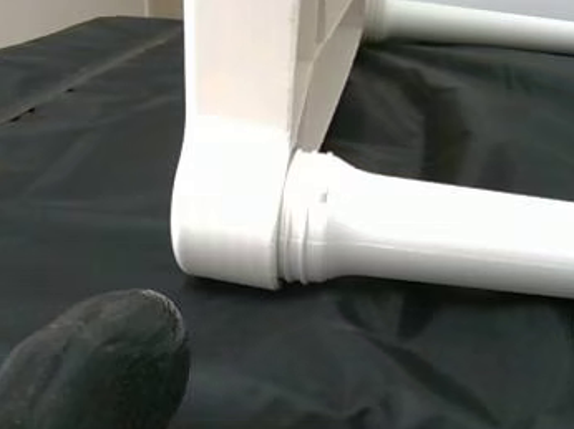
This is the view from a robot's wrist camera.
[request] does pixel <105, 371> sit closer to the lens than pixel <428, 52> does
(Y/N)
[reply] Y
[request] How far into the scene is pixel <231, 33>, counting from the camera? Round it. Answer in a sentence.
[reply] I'd say 21 cm.
[request] distance from camera to pixel <233, 219>? Round it. Tell me briefly.
[reply] Approximately 22 cm.
